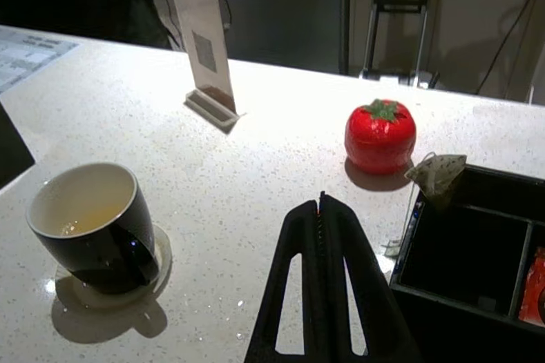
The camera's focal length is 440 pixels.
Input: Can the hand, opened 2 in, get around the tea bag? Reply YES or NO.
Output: YES
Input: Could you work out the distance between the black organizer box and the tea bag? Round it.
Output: roughly 5 in
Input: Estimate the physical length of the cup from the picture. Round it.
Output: About 5 in.
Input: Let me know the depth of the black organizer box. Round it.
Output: I'd estimate 11 in.
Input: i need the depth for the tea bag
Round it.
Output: 13 in from the camera.
